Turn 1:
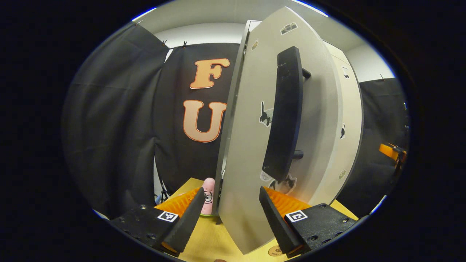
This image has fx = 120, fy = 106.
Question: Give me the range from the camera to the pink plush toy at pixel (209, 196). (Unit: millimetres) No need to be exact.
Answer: In camera coordinates, the pink plush toy at pixel (209, 196) has a depth of 366 mm.

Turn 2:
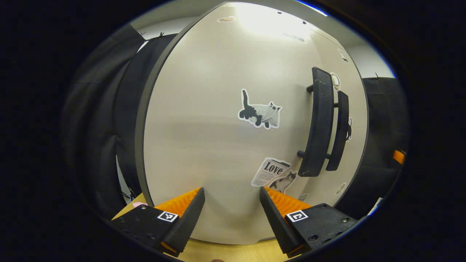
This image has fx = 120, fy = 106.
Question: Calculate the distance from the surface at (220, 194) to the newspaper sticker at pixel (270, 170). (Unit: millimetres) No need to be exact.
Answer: The actual distance between the surface at (220, 194) and the newspaper sticker at pixel (270, 170) is close to 78 mm.

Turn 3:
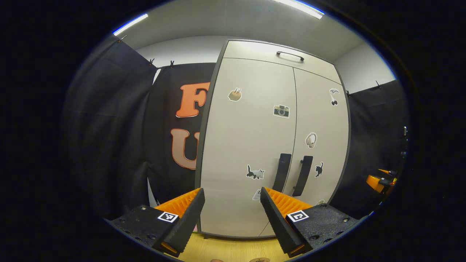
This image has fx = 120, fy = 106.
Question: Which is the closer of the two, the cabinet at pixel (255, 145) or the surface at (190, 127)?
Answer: Comparing the cabinet at pixel (255, 145) with the surface at (190, 127), the nearer to the camera is the cabinet at pixel (255, 145).

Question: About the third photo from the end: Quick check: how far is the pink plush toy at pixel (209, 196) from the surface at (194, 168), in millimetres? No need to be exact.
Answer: In the real scene, the pink plush toy at pixel (209, 196) and the surface at (194, 168) are separated by 392 mm, point to point.

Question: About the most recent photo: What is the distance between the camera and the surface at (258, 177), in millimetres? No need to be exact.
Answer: The distance from the camera to the surface at (258, 177) is 289 mm.

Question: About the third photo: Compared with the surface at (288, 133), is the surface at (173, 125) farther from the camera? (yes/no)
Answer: Yes.

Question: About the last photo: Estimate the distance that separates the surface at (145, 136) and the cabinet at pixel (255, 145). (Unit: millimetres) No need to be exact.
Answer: The Euclidean distance from the surface at (145, 136) to the cabinet at pixel (255, 145) measures 802 mm.

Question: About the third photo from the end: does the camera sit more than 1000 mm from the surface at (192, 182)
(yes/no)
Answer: No.

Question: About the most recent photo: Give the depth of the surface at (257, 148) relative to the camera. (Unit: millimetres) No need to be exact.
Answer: The distance between the lens and the surface at (257, 148) is 297 mm.

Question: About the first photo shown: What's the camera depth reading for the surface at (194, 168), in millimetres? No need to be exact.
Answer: Looking through the camera, the surface at (194, 168) is about 721 mm away.

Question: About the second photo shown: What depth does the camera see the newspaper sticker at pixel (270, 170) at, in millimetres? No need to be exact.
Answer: Along the camera's viewing axis, the newspaper sticker at pixel (270, 170) is 141 mm out.

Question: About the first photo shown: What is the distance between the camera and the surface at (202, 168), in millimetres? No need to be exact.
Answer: Seen from the camera, the surface at (202, 168) lies at a depth of 718 mm.

